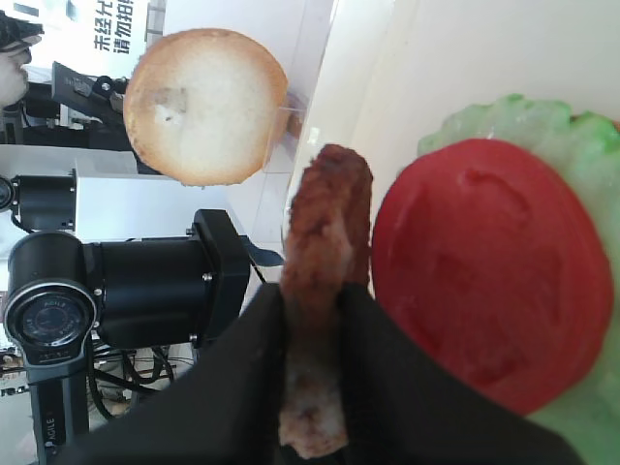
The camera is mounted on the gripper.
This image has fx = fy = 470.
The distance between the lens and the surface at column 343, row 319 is 104 millimeters.
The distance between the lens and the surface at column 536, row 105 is 132 millimeters.
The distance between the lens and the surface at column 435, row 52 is 193 millimeters.
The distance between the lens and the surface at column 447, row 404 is 67 millimeters.
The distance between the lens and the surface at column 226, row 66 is 264 millimeters.
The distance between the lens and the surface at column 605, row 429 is 111 millimeters.
